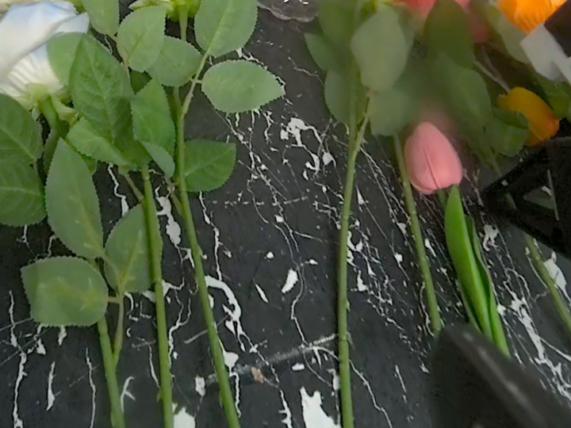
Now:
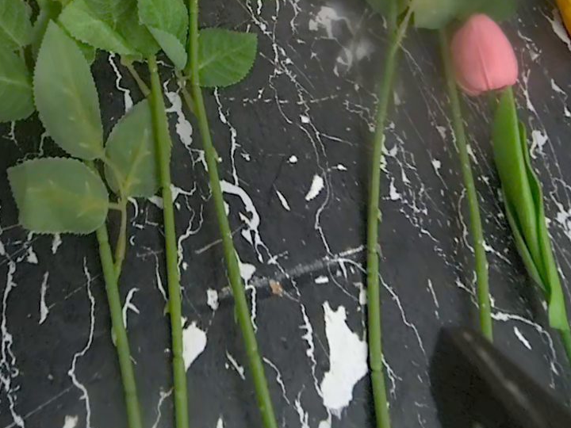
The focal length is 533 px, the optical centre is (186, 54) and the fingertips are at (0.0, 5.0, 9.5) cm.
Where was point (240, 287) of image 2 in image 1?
[224, 374]
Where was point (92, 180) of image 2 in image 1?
[94, 276]
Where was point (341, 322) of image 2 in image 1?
[317, 407]
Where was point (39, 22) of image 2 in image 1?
[50, 139]
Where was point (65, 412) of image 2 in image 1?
out of view
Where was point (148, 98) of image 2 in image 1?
[142, 203]
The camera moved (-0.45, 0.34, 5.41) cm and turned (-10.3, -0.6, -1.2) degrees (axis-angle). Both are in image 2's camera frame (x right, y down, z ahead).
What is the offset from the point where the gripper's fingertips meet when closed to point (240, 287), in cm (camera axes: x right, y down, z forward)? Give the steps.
Same point in image 1: (224, 374)
Lens distortion: small, but non-square pixels can throw off triangulation
Estimated depth ≈ 23.7 cm
Right of the camera ≈ 2.4 cm
Down from the camera ≈ 9.7 cm
From the fingertips = (right, down, depth) − fingertips = (2.4, 9.7, 23.7) − (0.0, 5.0, 9.5) = (2.4, 4.7, 14.2) cm
Would closing now pinch that exact spot? no
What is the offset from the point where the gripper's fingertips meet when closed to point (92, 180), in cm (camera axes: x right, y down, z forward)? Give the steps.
Same point in image 1: (94, 276)
Lens distortion: small, but non-square pixels can throw off triangulation
Estimated depth ≈ 23.9 cm
Right of the camera ≈ -4.2 cm
Down from the camera ≈ 5.3 cm
From the fingertips = (right, down, depth) − fingertips = (-4.2, 5.3, 23.9) − (0.0, 5.0, 9.5) = (-4.2, 0.3, 14.4) cm
Would closing now pinch that exact spot? no
